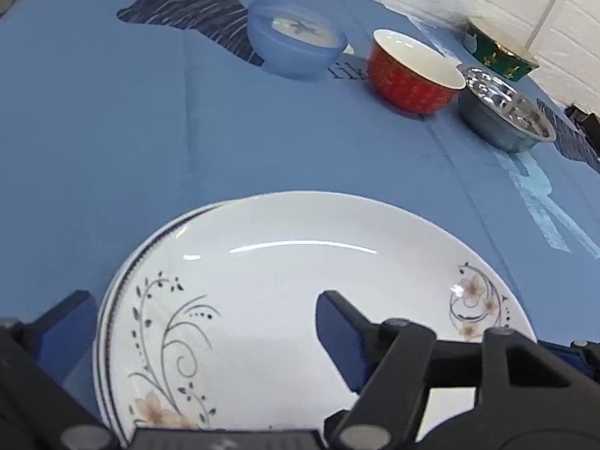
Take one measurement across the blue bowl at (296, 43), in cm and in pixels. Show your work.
Physical size ≈ 8.9 cm
Edges: (247, 22), (335, 61)
Apparent size = sqrt((335 - 247)^2 + (61 - 22)^2) = 96 px
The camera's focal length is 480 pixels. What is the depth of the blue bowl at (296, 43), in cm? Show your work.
Distance from the camera = focal length * physical size / apparent size = 480 * 8.9 / 96 = 44.5 cm
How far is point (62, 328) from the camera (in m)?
0.113
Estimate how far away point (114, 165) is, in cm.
28.9
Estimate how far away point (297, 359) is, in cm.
18.6
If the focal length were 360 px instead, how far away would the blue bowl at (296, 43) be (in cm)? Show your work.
Distance from the camera = focal length * physical size / apparent size = 360 * 8.9 / 96 = 33.4 cm
